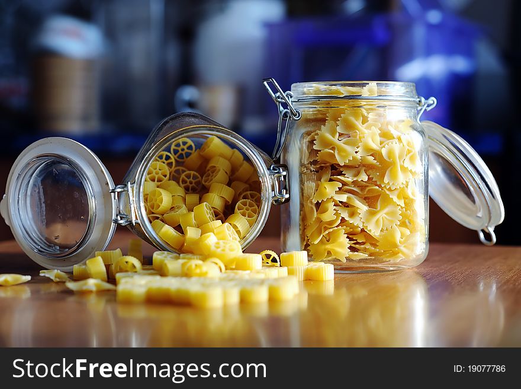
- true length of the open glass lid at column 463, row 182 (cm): 10.9
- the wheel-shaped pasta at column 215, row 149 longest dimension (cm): 2.4
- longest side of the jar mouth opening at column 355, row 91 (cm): 9.2
